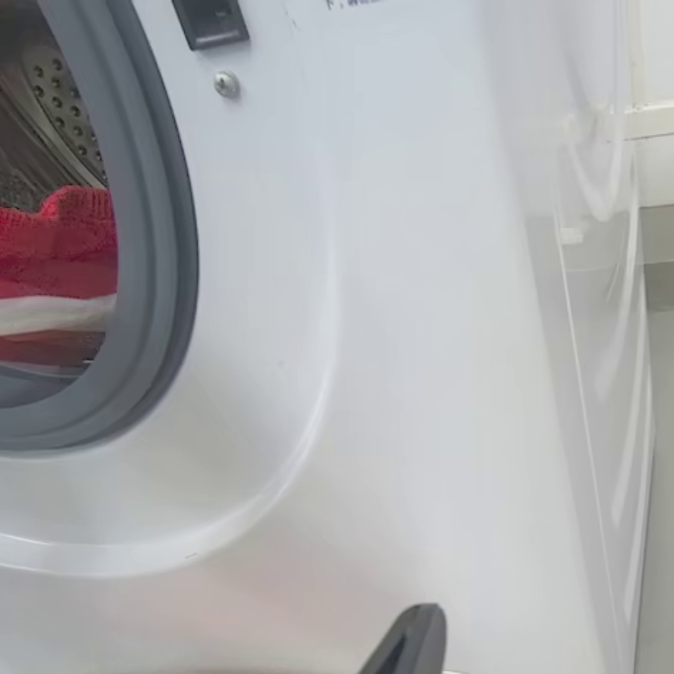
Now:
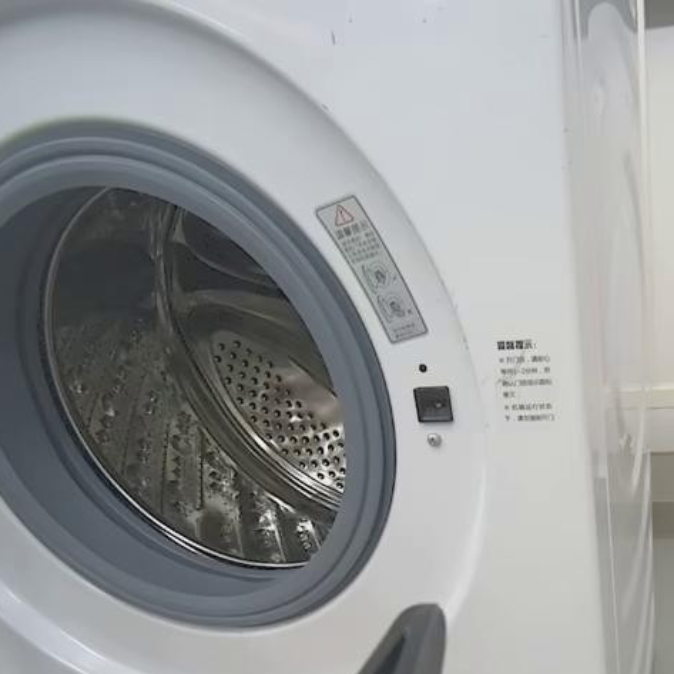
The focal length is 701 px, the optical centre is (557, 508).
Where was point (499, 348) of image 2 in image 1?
out of view
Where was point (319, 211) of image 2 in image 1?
out of view
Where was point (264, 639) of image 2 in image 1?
[92, 463]
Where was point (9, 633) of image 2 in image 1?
out of view
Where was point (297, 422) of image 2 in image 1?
hidden
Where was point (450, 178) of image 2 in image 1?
out of view
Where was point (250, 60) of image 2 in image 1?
out of view
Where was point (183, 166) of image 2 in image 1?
out of view
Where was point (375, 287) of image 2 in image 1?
out of view
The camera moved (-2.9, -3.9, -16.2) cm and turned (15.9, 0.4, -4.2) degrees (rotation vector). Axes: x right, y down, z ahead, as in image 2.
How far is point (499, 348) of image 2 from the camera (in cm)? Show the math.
Same point in image 1: out of view, so can't triangulate
Estimated depth: about 36.7 cm
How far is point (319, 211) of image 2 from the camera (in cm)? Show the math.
Same point in image 1: out of view, so can't triangulate
Estimated depth: about 37.0 cm
